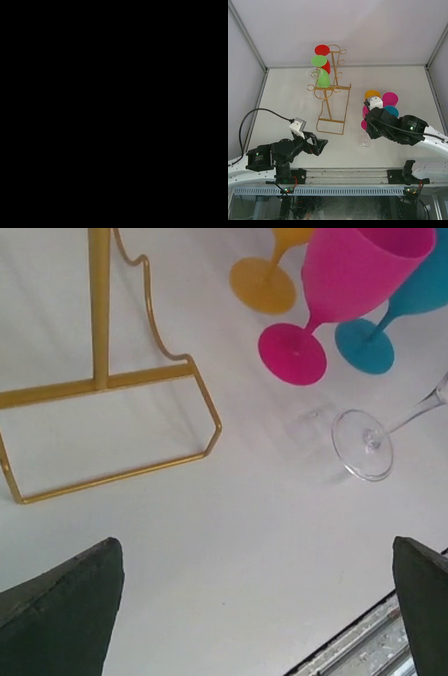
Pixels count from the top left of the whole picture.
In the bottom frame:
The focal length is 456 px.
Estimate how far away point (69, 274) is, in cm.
40.5
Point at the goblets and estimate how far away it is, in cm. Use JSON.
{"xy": [365, 262], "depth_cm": 31.3}
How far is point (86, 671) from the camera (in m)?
0.117
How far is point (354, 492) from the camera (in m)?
0.429
